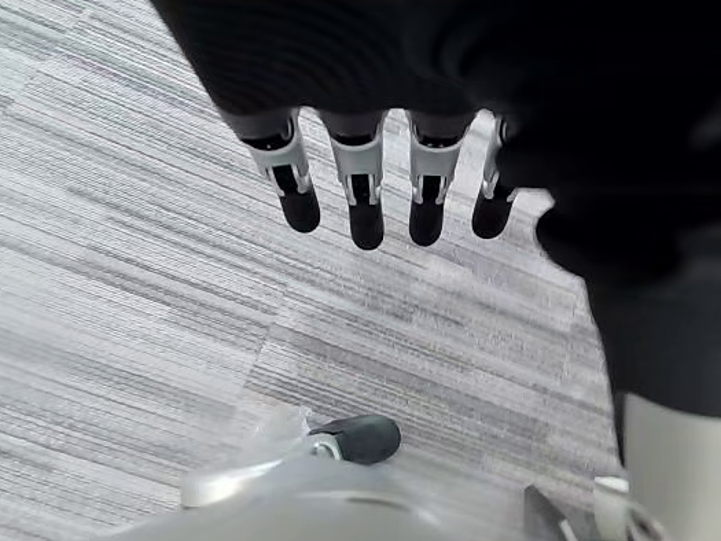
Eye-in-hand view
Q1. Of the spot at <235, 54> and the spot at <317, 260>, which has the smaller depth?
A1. the spot at <235, 54>

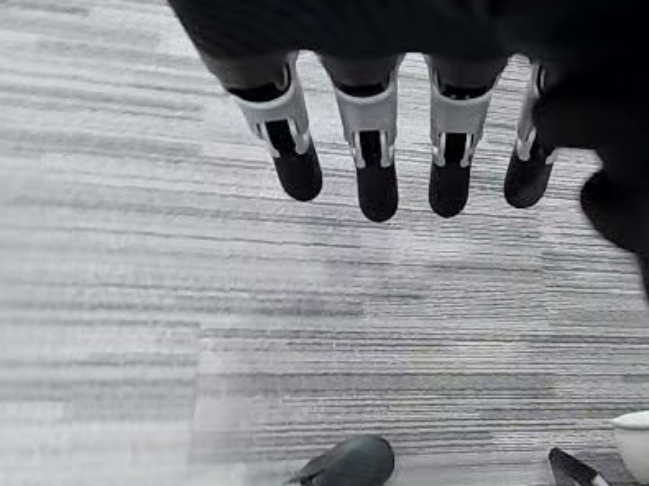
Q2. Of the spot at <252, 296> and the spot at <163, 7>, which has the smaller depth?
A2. the spot at <252, 296>

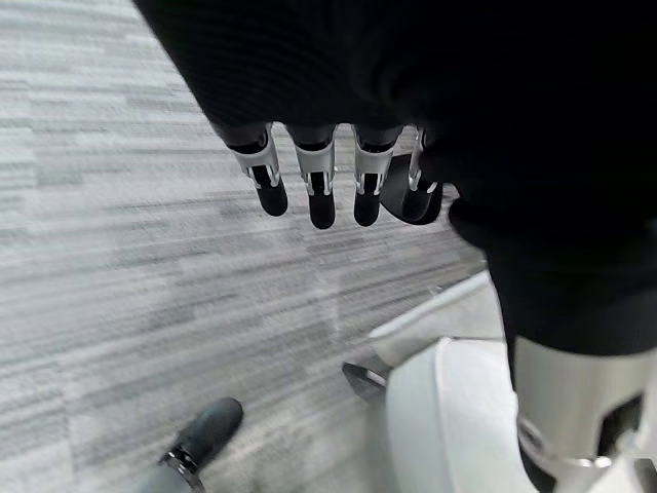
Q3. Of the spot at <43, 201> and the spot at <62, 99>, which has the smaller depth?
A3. the spot at <43, 201>

